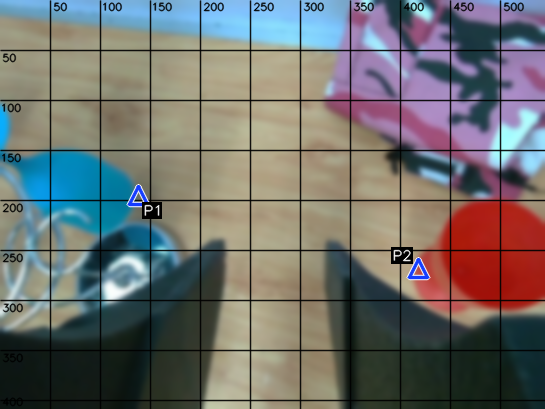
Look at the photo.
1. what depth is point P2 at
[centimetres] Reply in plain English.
Depth: 43.1 cm.
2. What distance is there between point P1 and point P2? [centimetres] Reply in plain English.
About 37.3 cm.
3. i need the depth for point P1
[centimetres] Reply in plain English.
About 54.4 cm from the camera.
